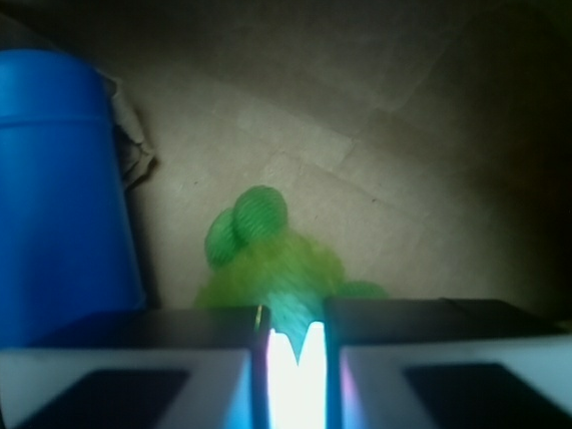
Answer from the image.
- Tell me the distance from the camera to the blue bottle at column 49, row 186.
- Approx. 5.9 centimeters.
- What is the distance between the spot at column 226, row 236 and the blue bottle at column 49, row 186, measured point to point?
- Approx. 4.2 centimeters.
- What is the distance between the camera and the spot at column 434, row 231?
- Approx. 9.1 centimeters.
